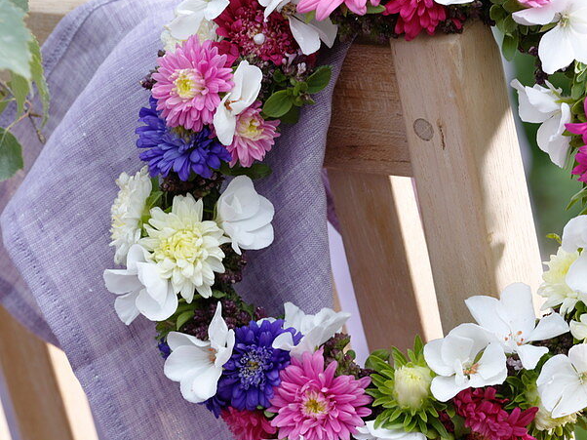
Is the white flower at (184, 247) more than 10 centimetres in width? no
